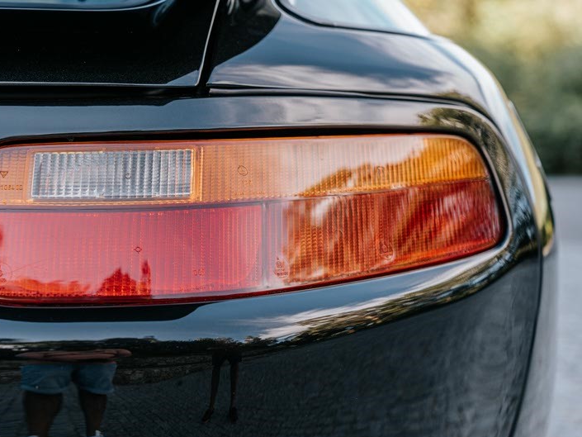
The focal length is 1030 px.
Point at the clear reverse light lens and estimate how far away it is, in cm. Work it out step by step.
Position in the image: (112, 174)
Edges: (31, 176), (191, 173)
Apparent size = √((191 - 31)² + (176 - 173)²) = 160 px
Real size ≈ 12.4 cm
Distance = focal length × real size / apparent size = 1030 × 12.4 / 160 = 79.8 cm
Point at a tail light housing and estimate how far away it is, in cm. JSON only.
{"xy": [220, 217], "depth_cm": 80.6}
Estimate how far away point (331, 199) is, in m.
0.829
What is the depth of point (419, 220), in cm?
85.9
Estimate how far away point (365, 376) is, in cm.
82.9
